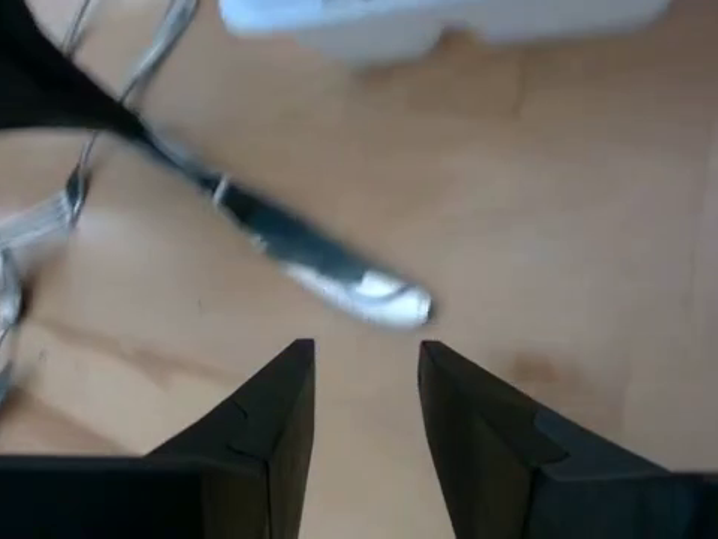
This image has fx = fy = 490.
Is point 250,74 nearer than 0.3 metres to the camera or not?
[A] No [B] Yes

B

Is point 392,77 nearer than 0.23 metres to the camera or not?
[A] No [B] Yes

B

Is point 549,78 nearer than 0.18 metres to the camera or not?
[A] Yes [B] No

A

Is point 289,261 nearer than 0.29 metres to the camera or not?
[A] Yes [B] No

A

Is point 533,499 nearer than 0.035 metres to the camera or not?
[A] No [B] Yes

A

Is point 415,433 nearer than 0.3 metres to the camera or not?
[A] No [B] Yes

B

